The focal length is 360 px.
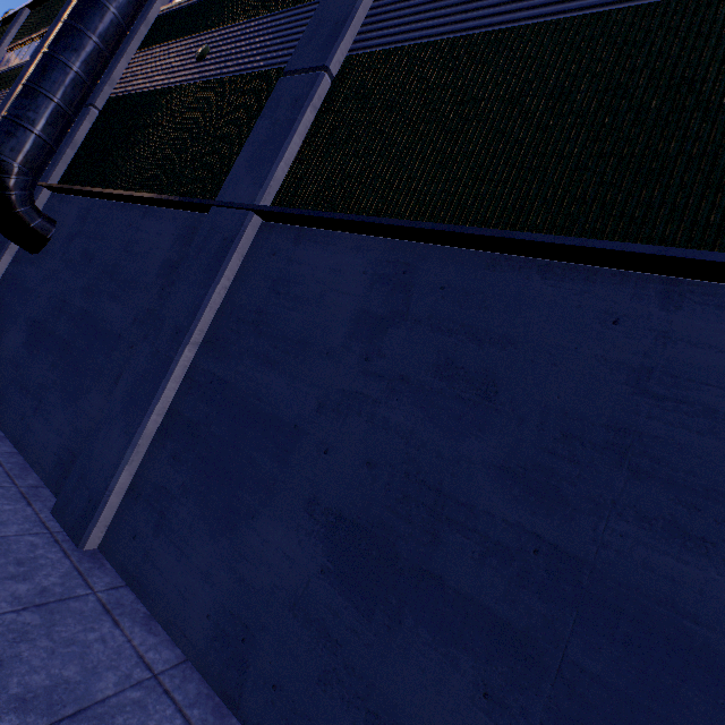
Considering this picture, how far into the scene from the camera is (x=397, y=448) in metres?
3.39

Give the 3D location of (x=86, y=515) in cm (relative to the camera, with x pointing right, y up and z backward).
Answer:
(-352, -196, -463)

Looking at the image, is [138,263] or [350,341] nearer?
[350,341]

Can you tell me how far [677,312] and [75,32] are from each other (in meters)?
12.1

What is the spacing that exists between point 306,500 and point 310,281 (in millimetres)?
2545

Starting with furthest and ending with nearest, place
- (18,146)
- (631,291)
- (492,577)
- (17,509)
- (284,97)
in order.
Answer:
(18,146) → (284,97) → (17,509) → (631,291) → (492,577)

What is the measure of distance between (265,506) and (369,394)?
1.62m

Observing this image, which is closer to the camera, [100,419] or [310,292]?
[310,292]

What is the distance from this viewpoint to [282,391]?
4172 mm

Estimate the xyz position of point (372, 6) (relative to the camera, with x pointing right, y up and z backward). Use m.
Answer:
(0.15, 5.68, -5.78)

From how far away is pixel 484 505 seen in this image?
2939 millimetres

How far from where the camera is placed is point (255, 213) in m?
5.16

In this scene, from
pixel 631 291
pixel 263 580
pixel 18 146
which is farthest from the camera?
pixel 18 146

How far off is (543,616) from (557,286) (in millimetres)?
2607

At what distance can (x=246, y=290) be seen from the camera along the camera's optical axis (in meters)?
4.97

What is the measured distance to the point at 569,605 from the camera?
253cm

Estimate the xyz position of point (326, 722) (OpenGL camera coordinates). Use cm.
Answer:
(-29, -292, -294)

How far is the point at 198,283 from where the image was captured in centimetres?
512

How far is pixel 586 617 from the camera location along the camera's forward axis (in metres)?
2.47

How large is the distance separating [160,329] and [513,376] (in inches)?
185

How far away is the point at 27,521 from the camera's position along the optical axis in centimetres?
460

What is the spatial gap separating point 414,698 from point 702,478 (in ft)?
8.56

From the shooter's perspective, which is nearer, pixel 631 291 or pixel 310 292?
pixel 631 291
